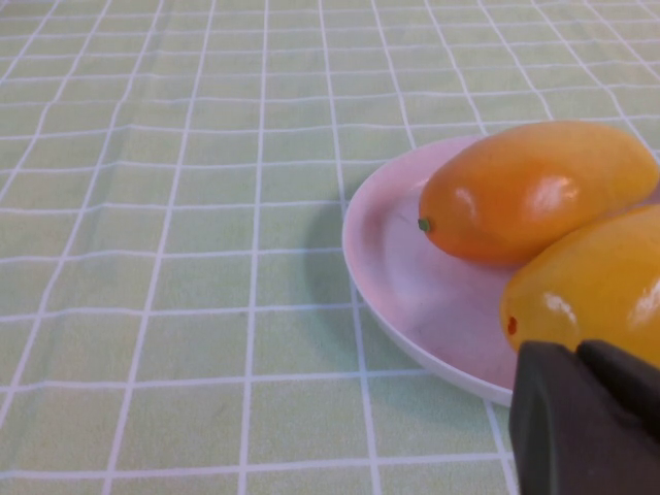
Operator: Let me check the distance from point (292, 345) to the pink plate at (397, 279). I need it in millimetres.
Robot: 61 mm.
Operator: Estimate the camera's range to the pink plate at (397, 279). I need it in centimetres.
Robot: 29.2 cm.
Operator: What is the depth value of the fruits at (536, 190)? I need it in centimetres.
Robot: 26.5 cm.
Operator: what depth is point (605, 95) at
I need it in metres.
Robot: 0.418 m.
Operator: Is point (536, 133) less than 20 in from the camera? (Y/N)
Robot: Y.
